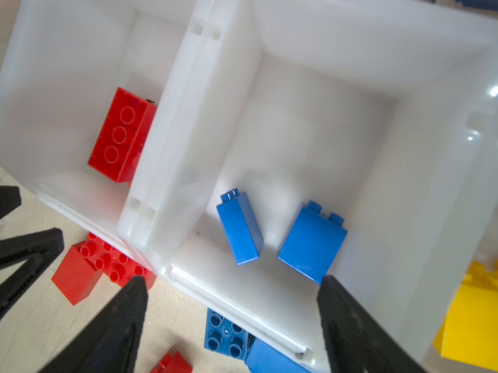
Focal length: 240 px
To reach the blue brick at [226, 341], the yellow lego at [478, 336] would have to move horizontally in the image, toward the left.
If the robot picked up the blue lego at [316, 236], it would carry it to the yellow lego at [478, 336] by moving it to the right in the frame.
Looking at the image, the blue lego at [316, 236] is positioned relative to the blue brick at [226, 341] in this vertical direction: up.
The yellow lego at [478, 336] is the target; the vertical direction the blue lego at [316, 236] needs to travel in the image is down.
